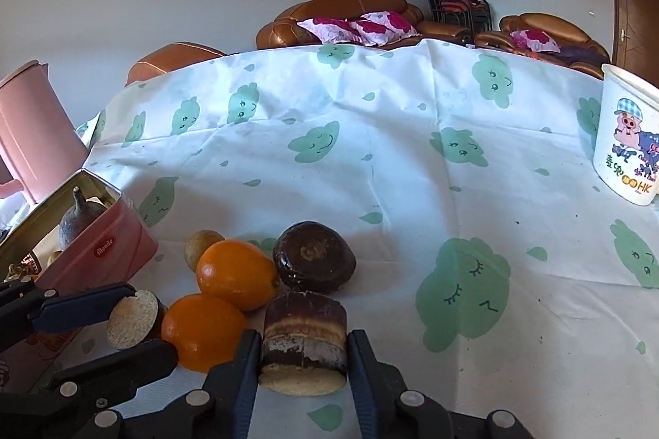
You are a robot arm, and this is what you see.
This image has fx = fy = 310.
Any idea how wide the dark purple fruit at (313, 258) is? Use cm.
4 centimeters.
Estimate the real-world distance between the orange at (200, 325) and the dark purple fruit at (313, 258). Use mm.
58 millimeters.
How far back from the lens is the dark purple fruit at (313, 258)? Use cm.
14 centimeters.
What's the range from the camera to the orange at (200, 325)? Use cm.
12 centimeters.
